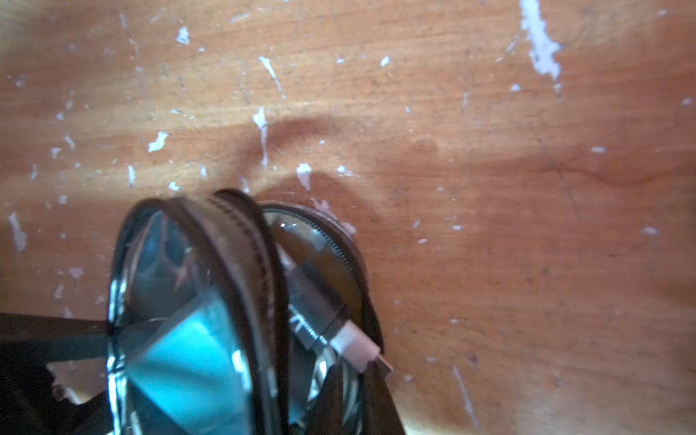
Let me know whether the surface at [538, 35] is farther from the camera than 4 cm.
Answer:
yes
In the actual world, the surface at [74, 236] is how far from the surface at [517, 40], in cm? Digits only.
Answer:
21.1
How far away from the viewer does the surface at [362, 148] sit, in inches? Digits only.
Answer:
4.3
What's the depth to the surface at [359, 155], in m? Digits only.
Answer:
0.109
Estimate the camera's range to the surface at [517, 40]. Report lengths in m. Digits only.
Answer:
0.093
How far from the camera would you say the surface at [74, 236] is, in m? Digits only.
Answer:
0.149
